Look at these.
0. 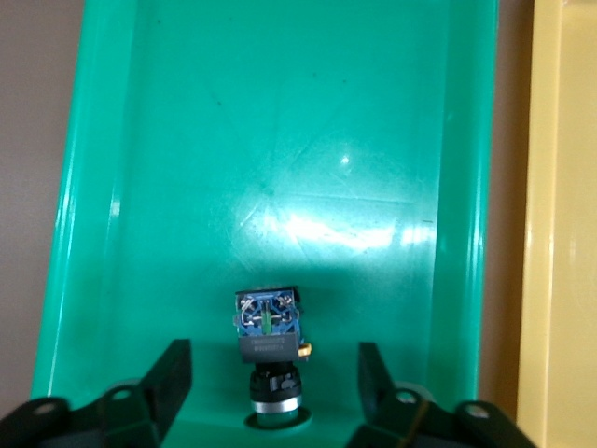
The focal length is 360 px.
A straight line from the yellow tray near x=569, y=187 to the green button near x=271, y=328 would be 20cm long.
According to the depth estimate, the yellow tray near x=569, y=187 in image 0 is 22cm from the camera.
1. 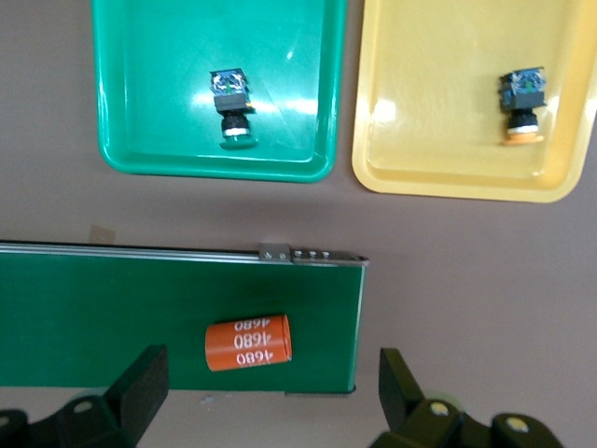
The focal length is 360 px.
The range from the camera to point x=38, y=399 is 47cm.
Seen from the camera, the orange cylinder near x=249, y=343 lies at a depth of 36cm.
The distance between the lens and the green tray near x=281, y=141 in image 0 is 23cm.
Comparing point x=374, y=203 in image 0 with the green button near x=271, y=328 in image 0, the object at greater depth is point x=374, y=203 in image 0.
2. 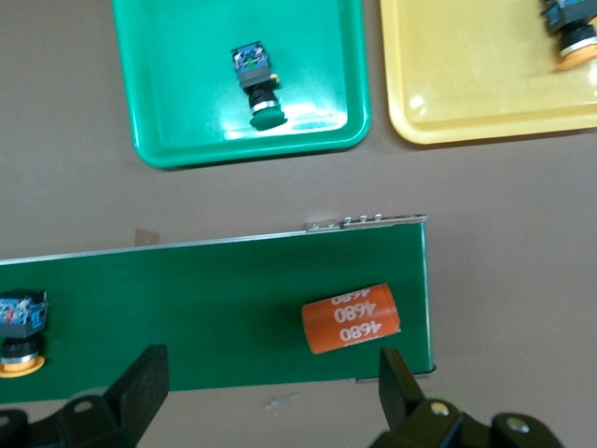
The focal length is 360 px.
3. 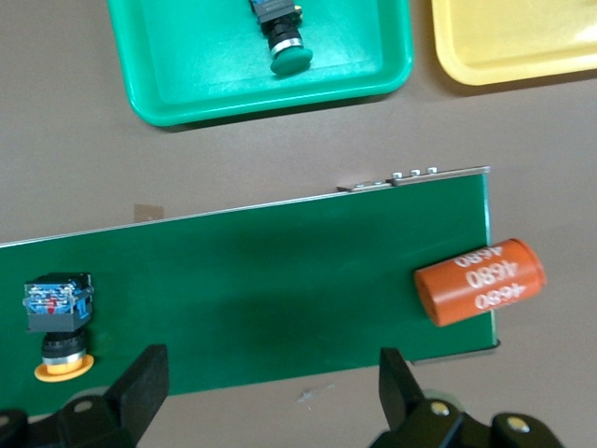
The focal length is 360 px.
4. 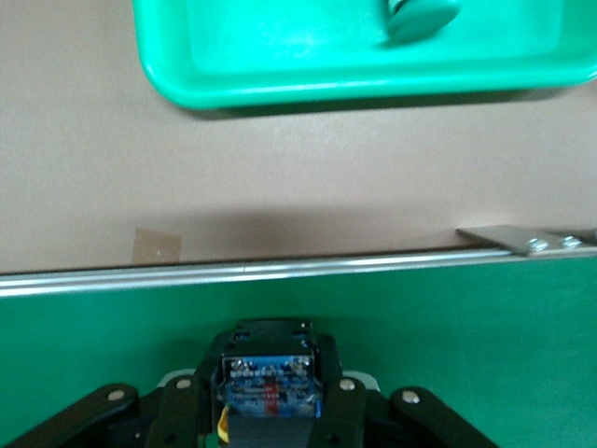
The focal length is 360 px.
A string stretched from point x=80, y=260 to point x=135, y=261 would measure 4cm.
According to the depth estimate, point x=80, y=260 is 23cm from the camera.
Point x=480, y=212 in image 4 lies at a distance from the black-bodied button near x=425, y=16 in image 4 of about 12cm.
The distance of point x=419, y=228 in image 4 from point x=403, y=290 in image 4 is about 8cm.
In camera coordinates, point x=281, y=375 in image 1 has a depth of 40cm.
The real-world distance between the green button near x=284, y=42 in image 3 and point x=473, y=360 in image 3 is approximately 37cm.
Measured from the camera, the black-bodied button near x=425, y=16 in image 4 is 18cm away.
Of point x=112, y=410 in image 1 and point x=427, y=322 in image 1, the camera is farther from point x=427, y=322 in image 1.
